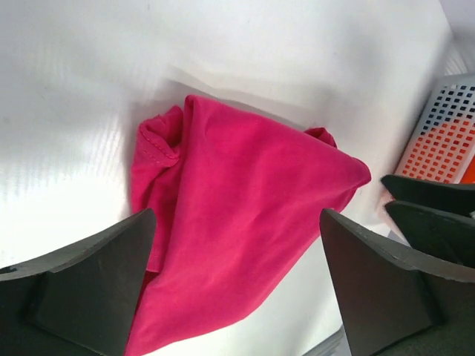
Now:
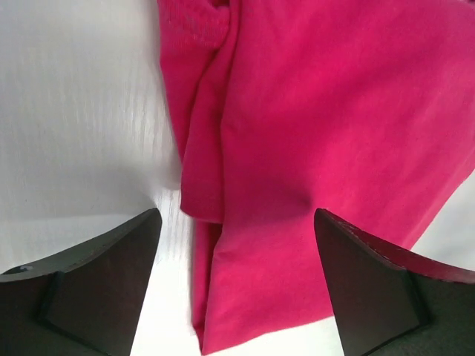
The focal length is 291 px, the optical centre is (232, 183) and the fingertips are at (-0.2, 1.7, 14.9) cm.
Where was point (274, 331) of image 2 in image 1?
[179, 341]
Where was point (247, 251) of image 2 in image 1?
[170, 286]
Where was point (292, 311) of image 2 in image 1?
[194, 325]
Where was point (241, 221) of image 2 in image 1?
[172, 269]
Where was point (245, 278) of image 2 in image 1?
[164, 304]
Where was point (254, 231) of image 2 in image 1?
[178, 274]
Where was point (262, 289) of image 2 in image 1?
[174, 310]
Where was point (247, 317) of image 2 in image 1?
[161, 331]
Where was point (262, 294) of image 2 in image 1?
[174, 314]
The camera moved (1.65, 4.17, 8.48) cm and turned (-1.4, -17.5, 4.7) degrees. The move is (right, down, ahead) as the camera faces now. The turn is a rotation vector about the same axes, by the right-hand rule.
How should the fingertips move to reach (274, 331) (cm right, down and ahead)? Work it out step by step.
Match in image 1: (179, 341)
Lens distortion: small
Corrected for the turn = (179, 341) rotated by (1.4, 17.5, -4.7) degrees = (281, 332)
Shift in x = 281 - 274 = 7 px, too small to triangulate
Depth by eye ≈ 21.7 cm
Right of the camera ≈ 3.3 cm
Down from the camera ≈ 11.2 cm
Offset = (right, down, depth) - fingertips = (3.3, 11.2, 21.7) - (-0.2, 1.7, 14.9) = (3.5, 9.5, 6.8) cm
Would the fingertips close on that exact spot? no
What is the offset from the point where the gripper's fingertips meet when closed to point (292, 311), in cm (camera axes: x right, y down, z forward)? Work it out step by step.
Match in image 1: (194, 325)
Lens distortion: small
Corrected for the turn = (194, 325) rotated by (1.4, 17.5, -4.7) degrees = (295, 317)
Shift in y = 317 - 311 = 6 px, too small to triangulate
Depth by eye ≈ 20.7 cm
Right of the camera ≈ 4.4 cm
Down from the camera ≈ 9.2 cm
Offset = (right, down, depth) - fingertips = (4.4, 9.2, 20.7) - (-0.2, 1.7, 14.9) = (4.6, 7.5, 5.8) cm
Would the fingertips close on that exact spot? no
